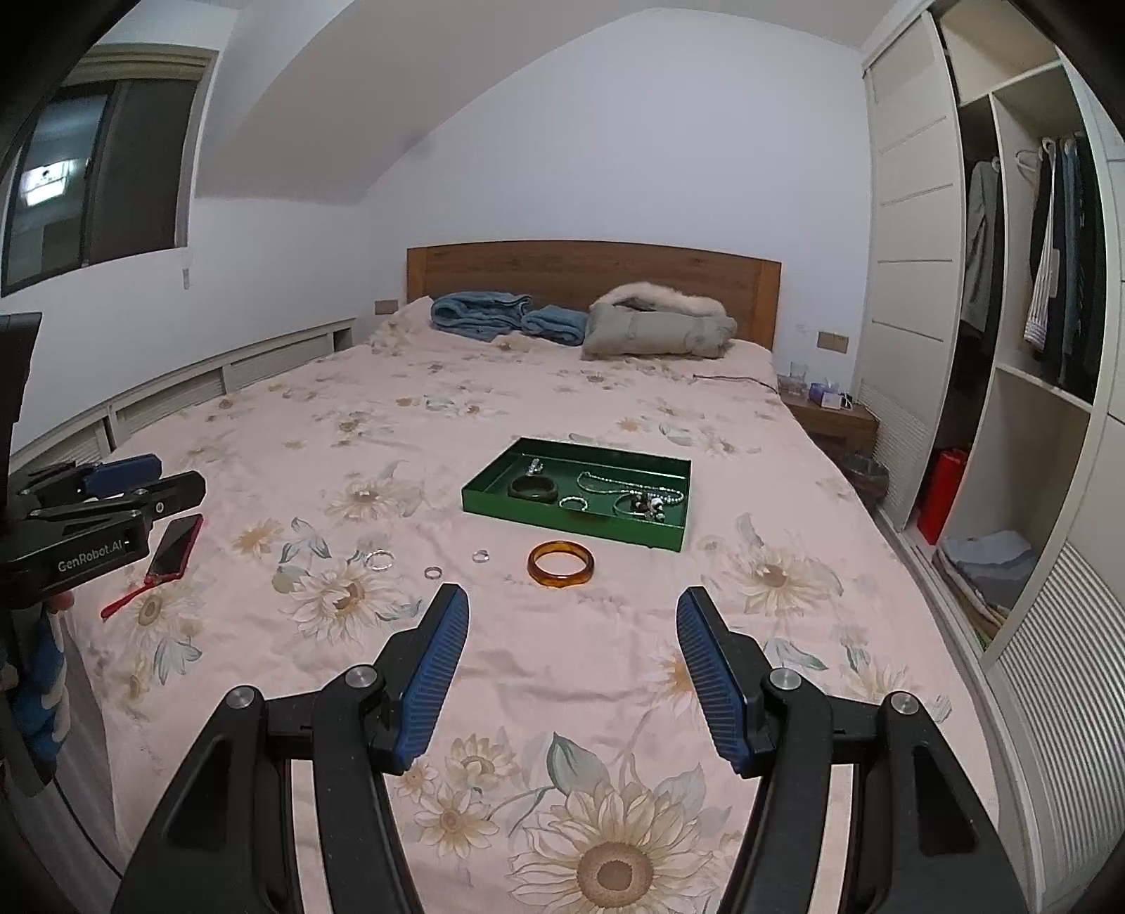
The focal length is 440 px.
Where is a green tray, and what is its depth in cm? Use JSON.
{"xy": [486, 496], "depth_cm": 57.4}
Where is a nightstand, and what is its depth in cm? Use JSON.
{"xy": [841, 433], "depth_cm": 155.8}
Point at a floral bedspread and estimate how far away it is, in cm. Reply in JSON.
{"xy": [571, 785], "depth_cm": 25.6}
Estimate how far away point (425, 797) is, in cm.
23.6
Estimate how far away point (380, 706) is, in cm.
6.9
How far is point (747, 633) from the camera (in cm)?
39.0
